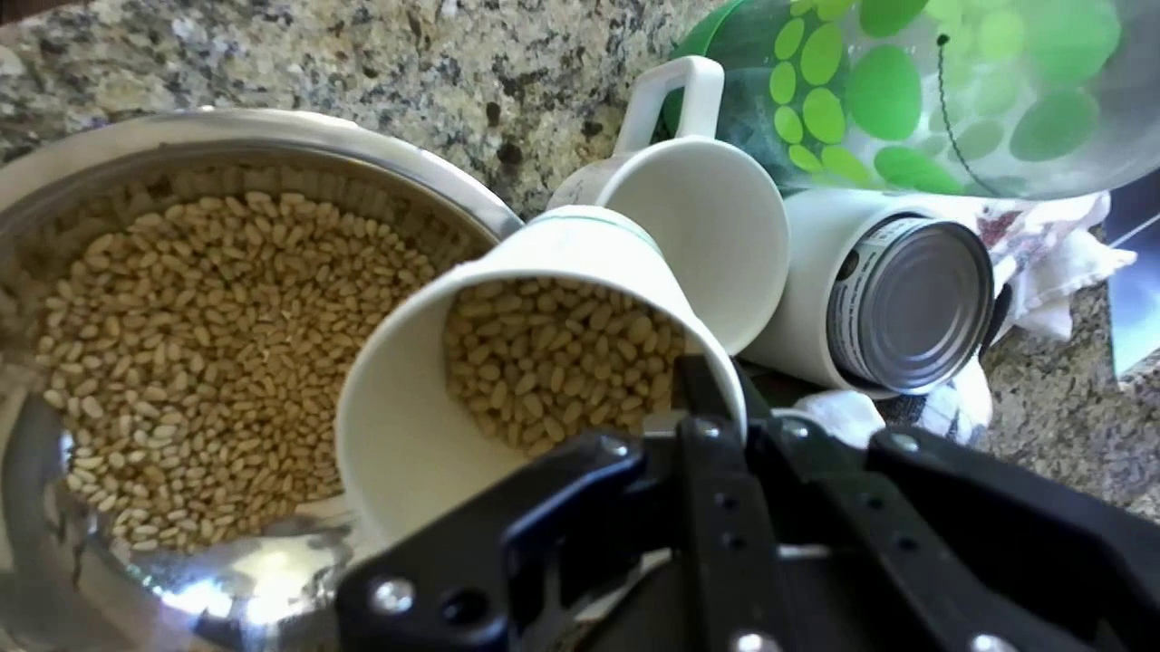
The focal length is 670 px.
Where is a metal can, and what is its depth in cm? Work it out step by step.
Position in the image: (912, 295)
Edge pixels: (882, 386), (940, 220)
Size in pixels = √((940 - 882)² + (386 - 220)²) = 176 px
Physical size ≈ 7.1 cm
Depth = focal length · physical size / size in pixels = 670 · 7.1 / 176 = 27.0 cm
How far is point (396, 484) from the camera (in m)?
0.159
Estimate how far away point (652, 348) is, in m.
0.191
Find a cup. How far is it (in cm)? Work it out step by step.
Position in the image: (686, 184)
Edge pixels: (622, 126), (788, 260)
Size in pixels = √((788 - 622)² + (260 - 126)²) = 213 px
Physical size ≈ 9.7 cm
Depth = focal length · physical size / size in pixels = 670 · 9.7 / 213 = 30.5 cm
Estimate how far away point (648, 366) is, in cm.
19.2
